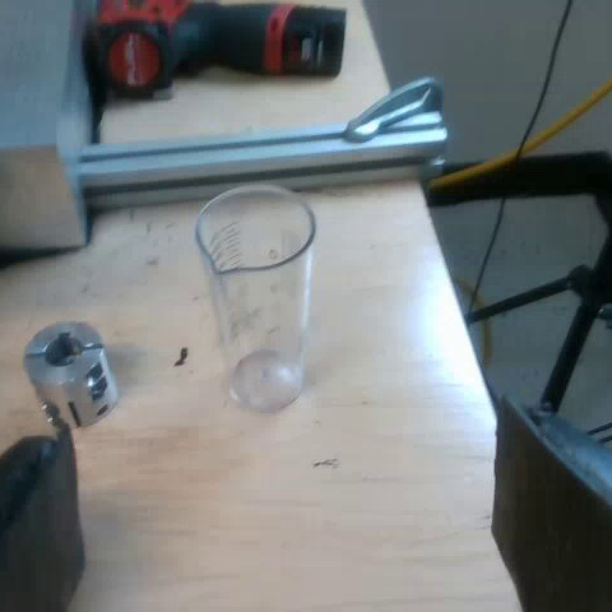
How long is the small metal coupling at its longest point?
approx. 5.7 cm
Tell me the width of the small metal coupling in the real world.
approx. 3.8 cm
Give the depth of the wooden tabletop relative to the camera.
approx. 38.2 cm
the grey block or the red-black drill nearer to camera
the grey block
